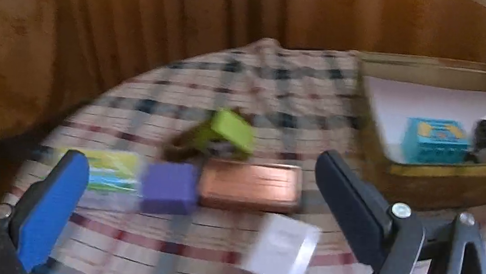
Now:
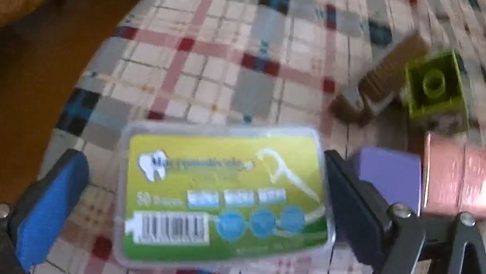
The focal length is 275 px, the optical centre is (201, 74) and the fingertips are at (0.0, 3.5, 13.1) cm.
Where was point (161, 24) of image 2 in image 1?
[83, 120]
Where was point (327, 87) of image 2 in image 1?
[161, 145]
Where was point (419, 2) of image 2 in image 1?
[261, 90]
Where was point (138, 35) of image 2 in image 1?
[71, 124]
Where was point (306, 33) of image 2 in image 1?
[158, 121]
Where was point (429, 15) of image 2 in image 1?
[266, 96]
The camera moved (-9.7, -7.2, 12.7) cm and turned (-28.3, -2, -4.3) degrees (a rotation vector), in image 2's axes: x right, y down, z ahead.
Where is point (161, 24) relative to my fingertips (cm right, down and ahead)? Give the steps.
In image 1: (83, 120)
Lens distortion: too large to triangulate
Depth by eye ≈ 15.5 cm
Right of the camera = (x - centre x) · depth / focal length = (161 - 201) · 15.5 / 275 = -2.3 cm
Down from the camera = (y - centre y) · depth / focal length = (24 - 74) · 15.5 / 275 = -2.8 cm
From the fingertips = (right, down, depth) - fingertips = (-2.3, -2.8, 15.5) - (0.0, 3.5, 13.1) = (-2.3, -6.3, 2.4) cm
If I closed now, would that point be between the fingertips? no
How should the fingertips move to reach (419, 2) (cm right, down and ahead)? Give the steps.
In image 1: (261, 90)
Lens distortion: too large to triangulate
Depth by eye ≈ 17.2 cm
Right of the camera ≈ 18.5 cm
Down from the camera ≈ -6.1 cm
From the fingertips = (right, down, depth) - fingertips = (18.5, -6.1, 17.2) - (0.0, 3.5, 13.1) = (18.5, -9.6, 4.1) cm
If I closed now, would that point be between the fingertips? no
